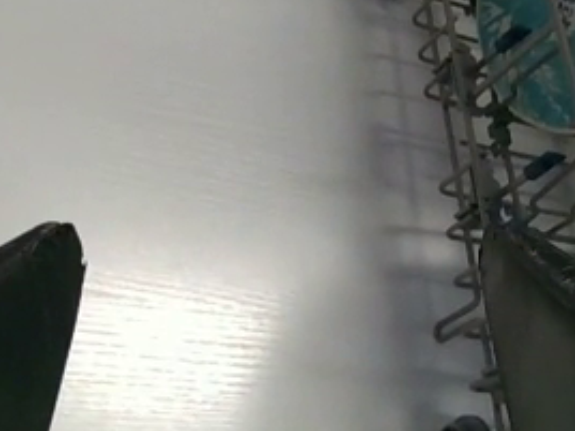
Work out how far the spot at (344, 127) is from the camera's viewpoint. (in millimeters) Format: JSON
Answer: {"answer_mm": 516}
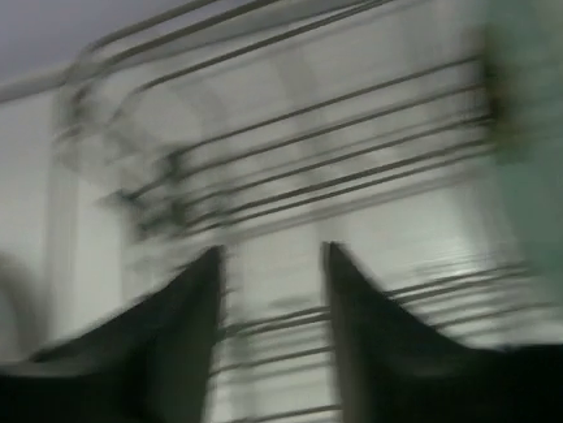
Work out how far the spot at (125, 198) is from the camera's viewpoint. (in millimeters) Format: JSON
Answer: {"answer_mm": 510}
